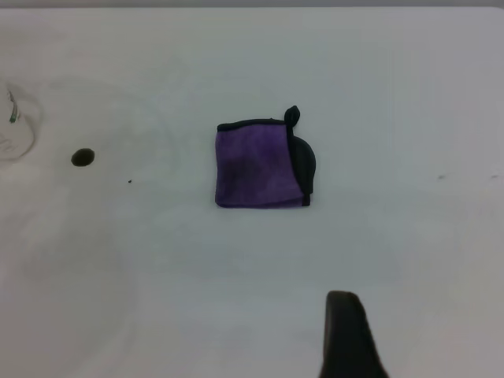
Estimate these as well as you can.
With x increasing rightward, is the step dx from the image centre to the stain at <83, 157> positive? no
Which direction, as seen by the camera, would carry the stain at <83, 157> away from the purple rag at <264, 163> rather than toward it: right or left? left
